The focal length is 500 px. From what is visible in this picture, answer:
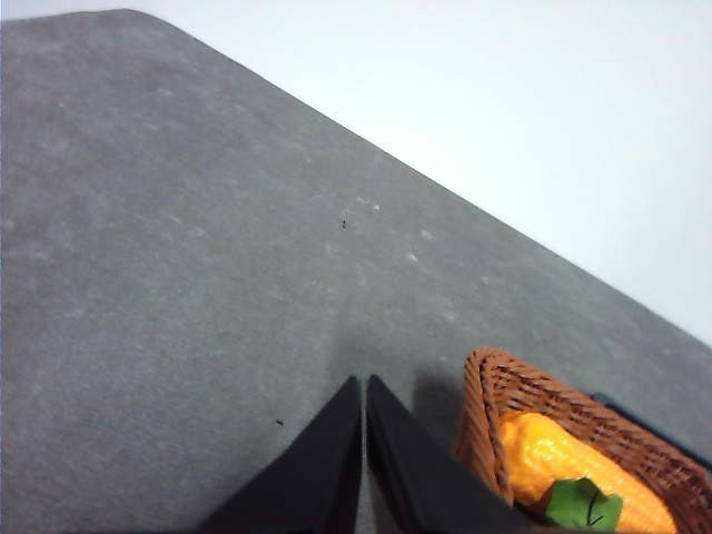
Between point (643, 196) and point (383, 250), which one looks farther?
point (643, 196)

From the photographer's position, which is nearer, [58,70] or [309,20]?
[58,70]

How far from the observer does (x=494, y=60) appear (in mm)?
673

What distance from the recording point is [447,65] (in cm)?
68.0

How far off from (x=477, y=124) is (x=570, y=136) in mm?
131

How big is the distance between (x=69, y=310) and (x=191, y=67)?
0.434 m

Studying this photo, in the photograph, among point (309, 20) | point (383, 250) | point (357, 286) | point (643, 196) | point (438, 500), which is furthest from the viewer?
point (643, 196)

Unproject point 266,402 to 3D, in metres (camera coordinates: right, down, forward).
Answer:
(-0.057, 0.074, 0.276)

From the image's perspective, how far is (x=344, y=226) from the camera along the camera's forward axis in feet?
1.604

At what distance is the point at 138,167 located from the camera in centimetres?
38.2

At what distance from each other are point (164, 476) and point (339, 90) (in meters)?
0.597

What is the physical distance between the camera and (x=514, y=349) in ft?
1.570

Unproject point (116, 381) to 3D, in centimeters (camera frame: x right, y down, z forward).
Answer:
(-11.9, 5.4, 23.9)

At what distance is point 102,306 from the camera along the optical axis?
0.878 ft

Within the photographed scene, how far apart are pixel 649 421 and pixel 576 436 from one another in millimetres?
245

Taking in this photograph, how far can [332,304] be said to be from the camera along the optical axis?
1.243 feet

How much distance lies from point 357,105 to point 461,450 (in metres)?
0.560

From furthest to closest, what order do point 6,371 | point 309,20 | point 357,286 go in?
point 309,20
point 357,286
point 6,371

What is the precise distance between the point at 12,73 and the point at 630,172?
2.424ft

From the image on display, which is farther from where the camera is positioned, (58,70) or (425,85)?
(425,85)

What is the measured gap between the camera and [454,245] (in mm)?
606

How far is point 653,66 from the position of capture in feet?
2.166

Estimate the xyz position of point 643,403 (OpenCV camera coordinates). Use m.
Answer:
(0.292, 0.146, 0.543)
